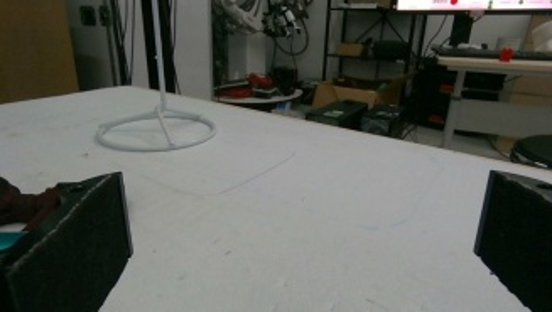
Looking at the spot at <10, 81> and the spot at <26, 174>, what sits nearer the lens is the spot at <26, 174>.
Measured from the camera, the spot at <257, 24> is 2.99 m away.
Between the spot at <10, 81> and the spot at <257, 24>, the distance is 1.86 m.
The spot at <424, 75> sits 2.63 m from the camera.
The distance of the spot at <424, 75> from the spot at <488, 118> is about 1.03 m.
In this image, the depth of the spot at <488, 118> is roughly 1.69 m.
